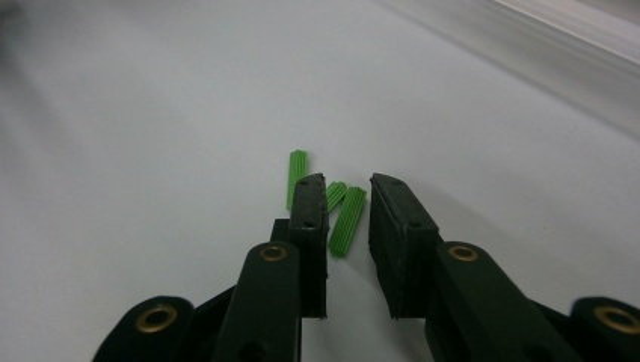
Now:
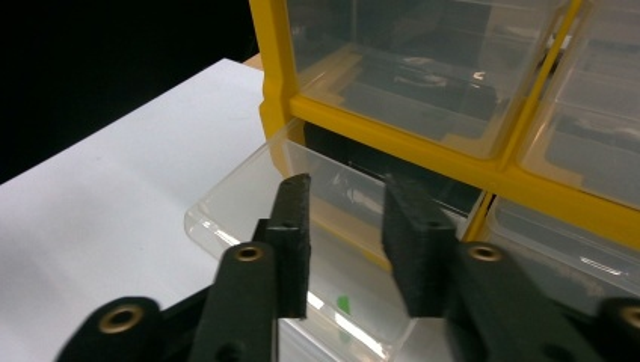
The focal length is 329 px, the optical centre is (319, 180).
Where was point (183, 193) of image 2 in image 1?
out of view
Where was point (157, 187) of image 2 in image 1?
out of view
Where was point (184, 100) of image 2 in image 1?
out of view
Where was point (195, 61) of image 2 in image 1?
out of view
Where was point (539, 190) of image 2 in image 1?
out of view
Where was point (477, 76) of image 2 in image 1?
out of view
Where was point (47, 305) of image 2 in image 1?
[167, 0]
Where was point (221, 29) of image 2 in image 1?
out of view
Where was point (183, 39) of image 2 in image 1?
out of view
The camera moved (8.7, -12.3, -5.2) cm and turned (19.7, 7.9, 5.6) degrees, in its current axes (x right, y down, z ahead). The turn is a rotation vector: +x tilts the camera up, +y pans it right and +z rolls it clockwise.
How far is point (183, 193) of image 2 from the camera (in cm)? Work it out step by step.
In image 1: out of view, so can't triangulate
Estimated depth ≈ 31.8 cm
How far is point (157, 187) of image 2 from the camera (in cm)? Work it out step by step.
In image 1: out of view, so can't triangulate
Estimated depth ≈ 32.6 cm
